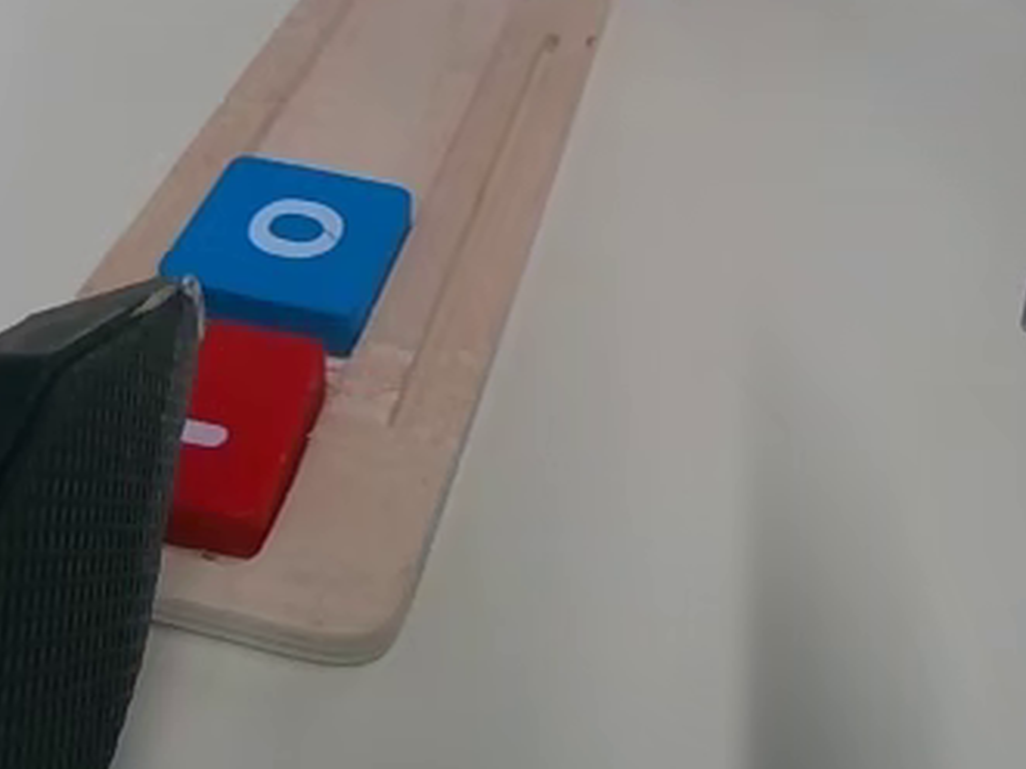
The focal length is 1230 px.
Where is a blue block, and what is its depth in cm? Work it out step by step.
Pixel: (289, 246)
Opposite edges: (195, 217), (385, 275)
Span in the image = sqrt((385 - 195)**2 + (275 - 217)**2) = 199 px
Real span ~ 3.1 cm
Distance = focal length * real span / span in the image = 1230 * 3.1 / 199 = 19.2 cm
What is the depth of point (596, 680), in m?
0.15
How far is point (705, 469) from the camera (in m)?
0.17
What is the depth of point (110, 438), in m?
0.08
